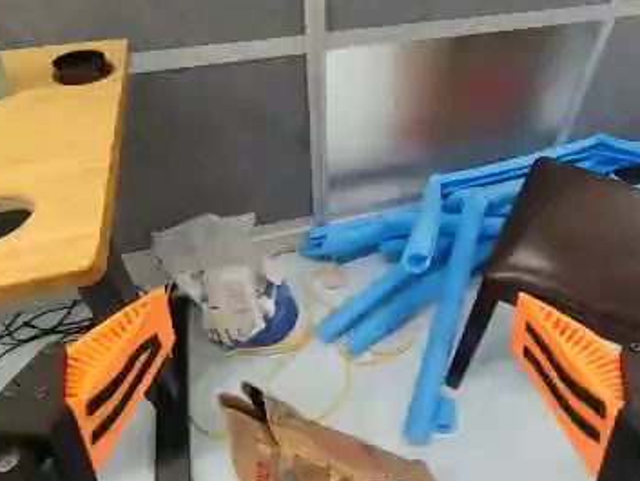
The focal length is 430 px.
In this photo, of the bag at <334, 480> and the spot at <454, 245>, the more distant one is the spot at <454, 245>.
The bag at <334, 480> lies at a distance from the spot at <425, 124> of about 90.9 cm.
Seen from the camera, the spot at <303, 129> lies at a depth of 108.8 cm.
